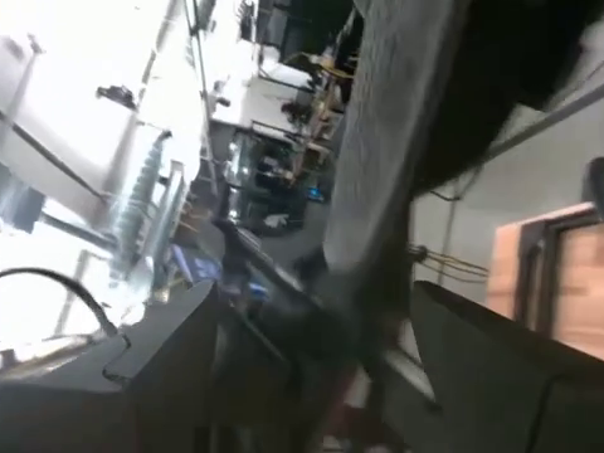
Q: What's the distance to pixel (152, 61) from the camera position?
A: 4.63 m
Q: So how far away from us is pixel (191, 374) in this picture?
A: 0.08 m
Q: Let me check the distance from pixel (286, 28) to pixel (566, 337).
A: 4.88 m
